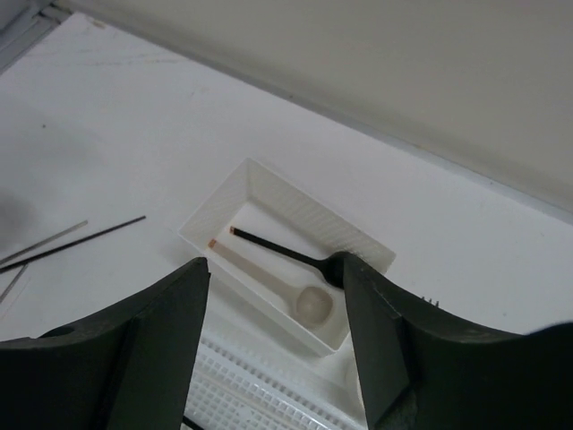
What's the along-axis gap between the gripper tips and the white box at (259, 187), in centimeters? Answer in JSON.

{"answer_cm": 26.7}

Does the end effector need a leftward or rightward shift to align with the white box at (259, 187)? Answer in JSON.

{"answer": "left"}

